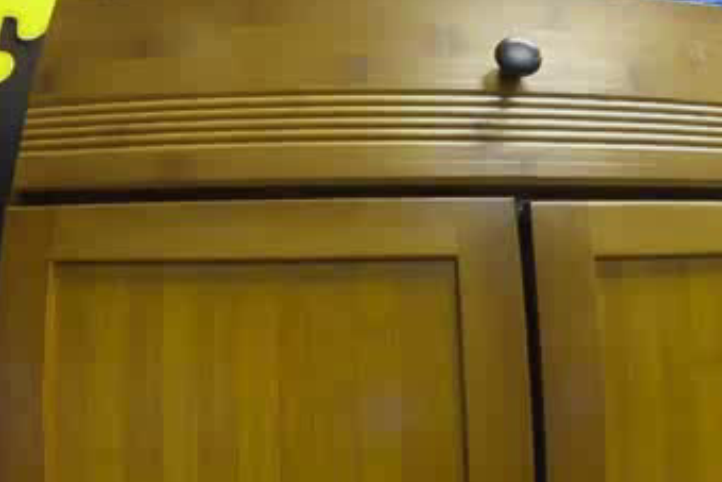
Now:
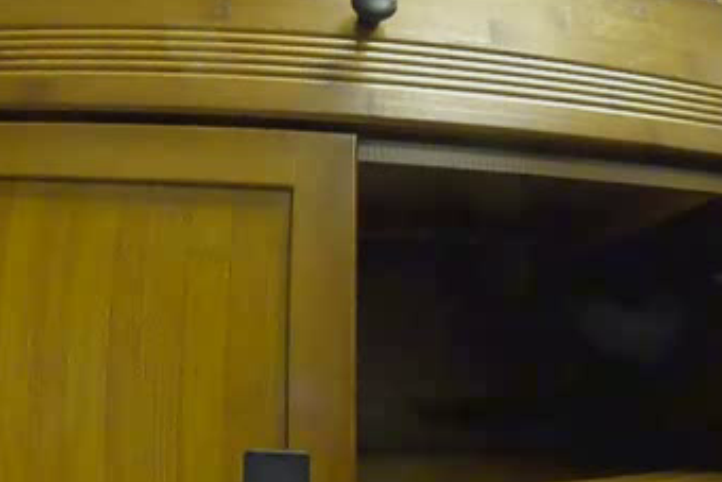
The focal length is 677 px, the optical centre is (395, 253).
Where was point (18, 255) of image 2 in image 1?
[174, 341]
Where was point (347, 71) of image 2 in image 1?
[495, 130]
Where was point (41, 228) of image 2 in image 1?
[197, 311]
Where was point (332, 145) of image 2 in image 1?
[491, 210]
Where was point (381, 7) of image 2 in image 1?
[524, 60]
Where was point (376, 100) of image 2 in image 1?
[529, 159]
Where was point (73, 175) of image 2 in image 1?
[226, 255]
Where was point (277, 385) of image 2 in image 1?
[456, 459]
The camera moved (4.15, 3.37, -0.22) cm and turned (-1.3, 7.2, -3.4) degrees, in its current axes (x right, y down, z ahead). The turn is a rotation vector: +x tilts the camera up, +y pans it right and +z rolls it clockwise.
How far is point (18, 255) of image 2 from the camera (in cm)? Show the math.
Match in image 1: (174, 341)
Lens distortion: too large to triangulate
Estimated depth: about 31.2 cm
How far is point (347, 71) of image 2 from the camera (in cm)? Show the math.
Match in image 1: (495, 130)
Lens distortion: too large to triangulate
Estimated depth: about 37.1 cm
